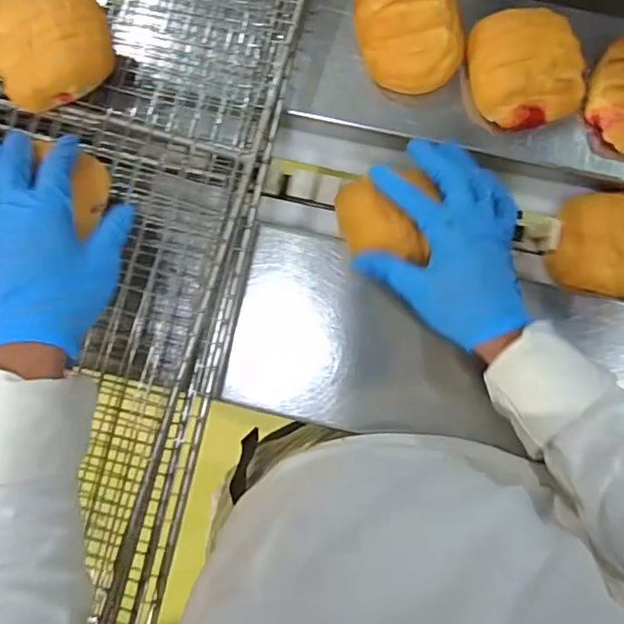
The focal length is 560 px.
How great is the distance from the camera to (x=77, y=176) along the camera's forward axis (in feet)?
1.363

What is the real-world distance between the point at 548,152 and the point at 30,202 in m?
0.431

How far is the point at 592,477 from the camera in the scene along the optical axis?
378mm

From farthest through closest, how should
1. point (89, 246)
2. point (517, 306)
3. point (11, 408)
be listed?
1. point (517, 306)
2. point (89, 246)
3. point (11, 408)

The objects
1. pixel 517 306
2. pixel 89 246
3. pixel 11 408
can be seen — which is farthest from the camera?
pixel 517 306

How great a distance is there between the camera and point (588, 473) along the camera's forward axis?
38.0 centimetres

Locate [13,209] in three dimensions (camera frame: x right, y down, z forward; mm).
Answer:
(-198, -73, 362)

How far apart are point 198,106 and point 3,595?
0.352 metres

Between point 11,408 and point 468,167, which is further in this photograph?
point 468,167

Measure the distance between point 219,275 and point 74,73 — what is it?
0.648 ft

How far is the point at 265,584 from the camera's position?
311mm

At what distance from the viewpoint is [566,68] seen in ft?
1.424

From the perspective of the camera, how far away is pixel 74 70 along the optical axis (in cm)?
41.3

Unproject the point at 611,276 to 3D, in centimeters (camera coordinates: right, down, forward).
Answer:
(25.8, -3.8, 48.7)

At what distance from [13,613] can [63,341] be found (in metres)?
0.144

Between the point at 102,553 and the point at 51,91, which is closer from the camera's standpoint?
the point at 51,91

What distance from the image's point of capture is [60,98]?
0.419 meters

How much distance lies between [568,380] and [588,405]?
1.9 centimetres

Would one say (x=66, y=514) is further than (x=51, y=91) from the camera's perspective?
No

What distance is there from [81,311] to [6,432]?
8.1cm

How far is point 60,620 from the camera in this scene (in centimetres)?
35.5

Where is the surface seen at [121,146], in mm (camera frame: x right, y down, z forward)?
(-162, -146, 453)

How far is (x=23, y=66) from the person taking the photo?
404mm
